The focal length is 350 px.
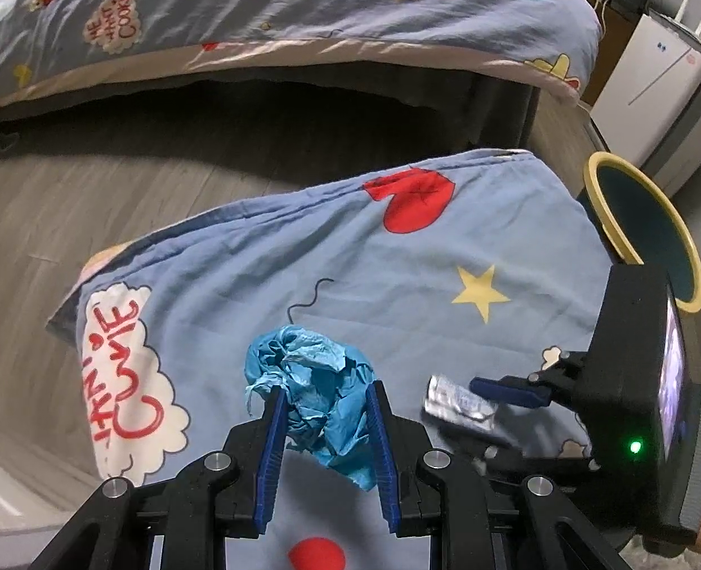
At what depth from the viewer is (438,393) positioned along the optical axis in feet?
0.72

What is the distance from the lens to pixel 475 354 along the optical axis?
0.805 feet

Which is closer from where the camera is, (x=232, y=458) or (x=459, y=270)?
(x=232, y=458)

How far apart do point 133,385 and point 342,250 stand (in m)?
0.18

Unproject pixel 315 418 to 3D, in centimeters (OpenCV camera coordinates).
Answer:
(-1.2, 4.6, 11.3)

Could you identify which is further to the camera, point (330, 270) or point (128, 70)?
point (128, 70)

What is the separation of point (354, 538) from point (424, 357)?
133 millimetres

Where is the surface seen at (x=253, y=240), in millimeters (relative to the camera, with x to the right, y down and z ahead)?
(-73, -34, 252)

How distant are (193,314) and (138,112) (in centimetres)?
78.7

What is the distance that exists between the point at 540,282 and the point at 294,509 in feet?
0.89

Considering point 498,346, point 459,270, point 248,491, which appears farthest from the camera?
point 459,270

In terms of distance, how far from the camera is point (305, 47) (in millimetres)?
430

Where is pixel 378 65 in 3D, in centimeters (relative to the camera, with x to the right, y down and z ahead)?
(5.1, -35.7, 48.2)

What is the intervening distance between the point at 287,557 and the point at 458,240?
0.904 feet

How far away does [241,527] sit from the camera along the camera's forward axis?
0.182 ft

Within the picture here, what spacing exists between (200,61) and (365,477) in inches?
24.98

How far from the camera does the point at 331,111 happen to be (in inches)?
28.78

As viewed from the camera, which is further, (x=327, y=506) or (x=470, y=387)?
(x=470, y=387)

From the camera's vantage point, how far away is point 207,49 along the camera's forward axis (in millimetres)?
452

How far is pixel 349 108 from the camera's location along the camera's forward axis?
0.74m

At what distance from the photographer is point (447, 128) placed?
593 mm

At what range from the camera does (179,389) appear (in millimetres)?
200

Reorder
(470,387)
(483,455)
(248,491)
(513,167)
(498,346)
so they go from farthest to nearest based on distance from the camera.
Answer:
(513,167), (498,346), (470,387), (483,455), (248,491)
